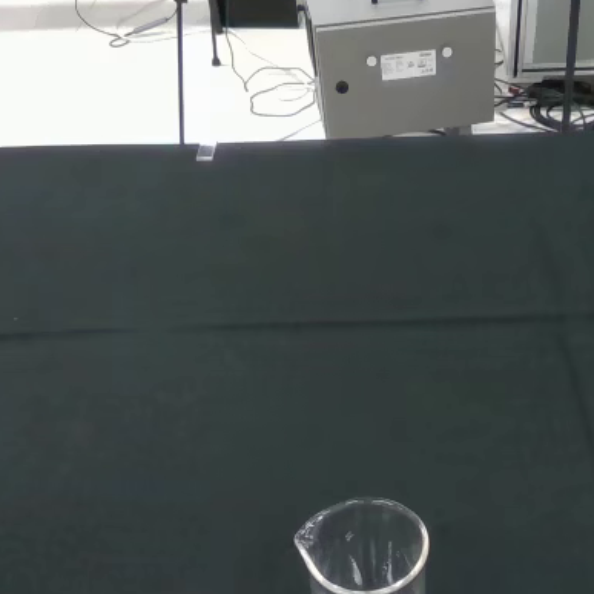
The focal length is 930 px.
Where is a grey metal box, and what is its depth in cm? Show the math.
Pixel: (399, 59)
Edges: (315, 66), (492, 56)
Size in the image = sqrt((492 - 315)^2 + (66 - 56)^2) = 177 px
Actual size ≈ 38.6 cm
Depth = focal length * actual size / size in the image = 930 * 38.6 / 177 = 202.8 cm
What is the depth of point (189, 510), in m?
0.642
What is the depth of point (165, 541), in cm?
62.3
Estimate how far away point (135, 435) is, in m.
0.697
